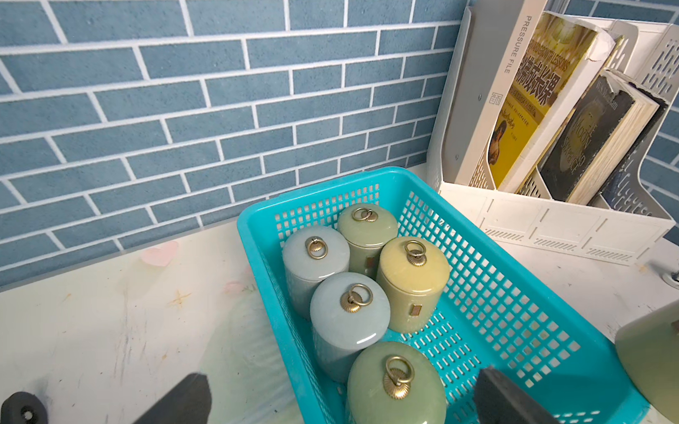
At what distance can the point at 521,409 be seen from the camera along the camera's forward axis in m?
0.07

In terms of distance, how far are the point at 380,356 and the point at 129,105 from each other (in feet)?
1.33

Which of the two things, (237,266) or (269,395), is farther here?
(237,266)

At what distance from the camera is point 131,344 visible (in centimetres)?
33.9

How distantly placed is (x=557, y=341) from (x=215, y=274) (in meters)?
0.42

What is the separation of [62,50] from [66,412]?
35.9 cm

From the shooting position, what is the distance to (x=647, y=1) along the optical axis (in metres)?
0.48

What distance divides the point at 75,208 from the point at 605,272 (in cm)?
80.6

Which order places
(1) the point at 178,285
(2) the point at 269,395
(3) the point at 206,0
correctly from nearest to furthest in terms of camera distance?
(2) the point at 269,395 → (3) the point at 206,0 → (1) the point at 178,285

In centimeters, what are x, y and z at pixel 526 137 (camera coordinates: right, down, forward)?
(29.4, -10.9, 44.1)

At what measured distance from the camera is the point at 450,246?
0.36 m

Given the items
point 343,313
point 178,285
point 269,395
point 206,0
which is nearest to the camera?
point 343,313

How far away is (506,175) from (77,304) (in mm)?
660

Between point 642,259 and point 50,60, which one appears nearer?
point 50,60

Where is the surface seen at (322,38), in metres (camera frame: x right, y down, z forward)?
(-0.026, -0.241, 0.420)

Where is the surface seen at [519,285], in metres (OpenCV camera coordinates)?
(0.190, 0.073, 0.293)

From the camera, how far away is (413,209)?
41.0 cm

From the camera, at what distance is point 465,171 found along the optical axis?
41.6 centimetres

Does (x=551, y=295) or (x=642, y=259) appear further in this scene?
(x=642, y=259)

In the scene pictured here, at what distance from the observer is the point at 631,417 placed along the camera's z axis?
0.20m

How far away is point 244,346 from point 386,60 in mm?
467

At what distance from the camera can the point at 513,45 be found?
320 mm

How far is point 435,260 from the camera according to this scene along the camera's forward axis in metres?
0.31
